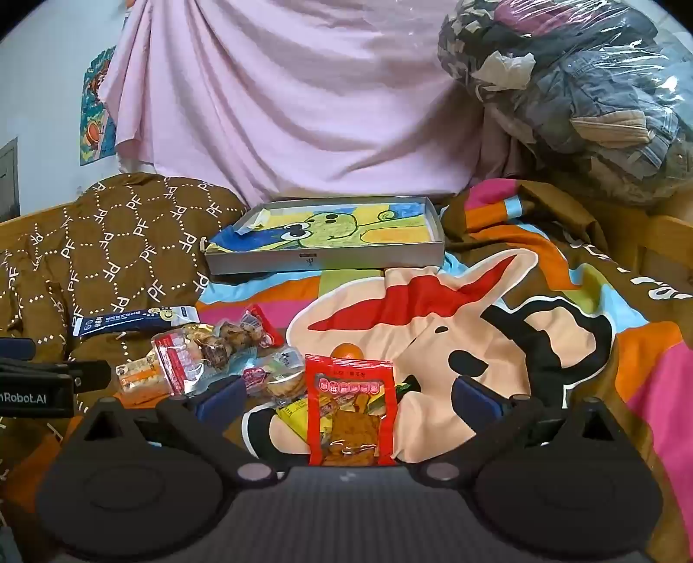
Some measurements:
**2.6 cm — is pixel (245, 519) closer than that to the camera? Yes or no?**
No

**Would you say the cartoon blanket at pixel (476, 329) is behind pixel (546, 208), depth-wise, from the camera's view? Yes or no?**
No

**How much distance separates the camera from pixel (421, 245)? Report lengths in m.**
0.402 m

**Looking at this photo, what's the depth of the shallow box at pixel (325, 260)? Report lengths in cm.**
42.9 cm

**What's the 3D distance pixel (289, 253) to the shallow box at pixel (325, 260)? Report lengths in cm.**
5.1 cm

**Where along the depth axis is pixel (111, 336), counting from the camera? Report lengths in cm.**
31.2 cm

